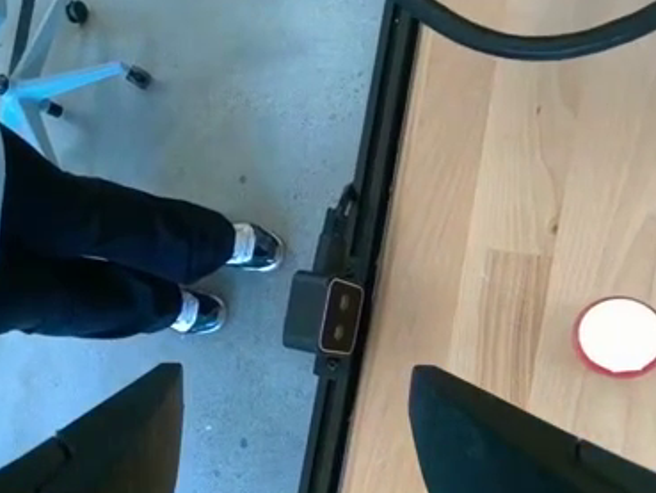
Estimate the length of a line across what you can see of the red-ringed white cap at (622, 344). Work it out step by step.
Actual span ≈ 2.9 cm
Opposite edges: (622, 298), (622, 376)
Span in pixels = 376 - 298 = 78 px
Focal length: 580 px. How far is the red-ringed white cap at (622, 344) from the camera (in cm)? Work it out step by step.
Depth = focal length × actual span / span in pixels = 580 × 2.9 / 78 = 21.6 cm
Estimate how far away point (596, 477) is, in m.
0.064
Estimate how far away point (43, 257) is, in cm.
88.2
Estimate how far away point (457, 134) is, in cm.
35.3
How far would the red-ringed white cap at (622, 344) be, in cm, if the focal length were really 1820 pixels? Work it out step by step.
Depth = focal length × actual span / span in pixels = 1820 × 2.9 / 78 = 67.7 cm
